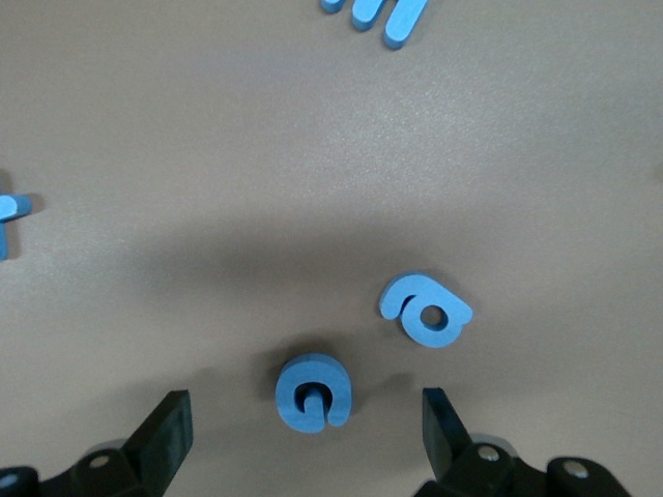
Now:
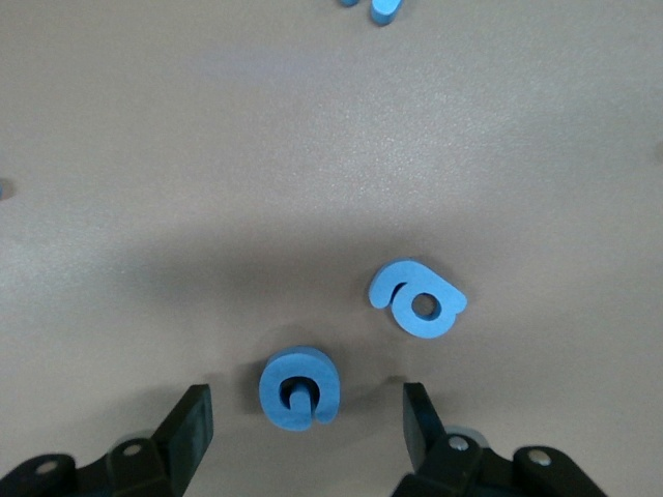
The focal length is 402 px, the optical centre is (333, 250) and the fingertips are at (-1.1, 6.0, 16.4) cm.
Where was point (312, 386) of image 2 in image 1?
[325, 391]
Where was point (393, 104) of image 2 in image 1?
[404, 124]
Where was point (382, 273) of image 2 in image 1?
[393, 286]
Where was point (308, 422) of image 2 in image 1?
[321, 425]
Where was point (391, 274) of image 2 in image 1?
[401, 287]
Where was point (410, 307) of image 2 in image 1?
[419, 318]
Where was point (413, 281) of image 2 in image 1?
[422, 294]
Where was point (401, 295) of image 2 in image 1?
[410, 307]
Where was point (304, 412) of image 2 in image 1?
[317, 415]
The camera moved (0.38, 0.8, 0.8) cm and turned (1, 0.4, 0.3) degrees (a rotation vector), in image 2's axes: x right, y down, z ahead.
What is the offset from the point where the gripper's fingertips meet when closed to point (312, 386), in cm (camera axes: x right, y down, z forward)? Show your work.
Same point in image 1: (325, 391)
Lens distortion: small
Without the rotation = (325, 391) rotated by (-1, -0.4, -0.3) degrees = (323, 399)
Parallax in y = 399 - 386 = 13 px
Pixels from centre = 399 - 250 = 149 px
Depth = (focal length * move down - pixels from centre * move ahead) / parallax = (402 * 0.8 - 149 * 0.8) / 13 = (321.6 - 119.2) / 13 = 202.4 / 13 = 15.6 cm
Right of the camera = (x - centre x) * depth / focal length = (312 - 333) * 15.6 / 402 = -0.8 cm
Down from the camera = (y - centre y) * depth / focal length = (386 - 250) * 15.6 / 402 = 5.3 cm
From the fingertips = (right, down, depth) - fingertips = (-0.8, 5.3, 15.6) - (-1.1, 6.0, 16.4) = (0.3, -0.7, -0.8) cm
Between the fingers? yes
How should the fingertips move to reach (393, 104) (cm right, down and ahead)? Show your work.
Same point in image 1: (404, 124)
Lens distortion: small
Without the rotation = (404, 124) rotated by (-1, -0.4, -0.3) degrees = (400, 131)
Parallax in y = 131 - 104 = 27 px
Pixels from centre = 131 - 250 = -119 px
Depth = (focal length * move down - pixels from centre * move ahead) / parallax = (402 * 0.8 - (-119) * 0.8) / 27 = (321.6 - (-95.2)) / 27 = 416.8 / 27 = 15.4 cm
Right of the camera = (x - centre x) * depth / focal length = (393 - 333) * 15.4 / 402 = 2.3 cm
Down from the camera = (y - centre y) * depth / focal length = (104 - 250) * 15.4 / 402 = -5.6 cm
From the fingertips = (right, down, depth) - fingertips = (2.3, -5.6, 15.4) - (-1.1, 6.0, 16.4) = (3.4, -11.6, -1.0) cm
Between the fingers? no
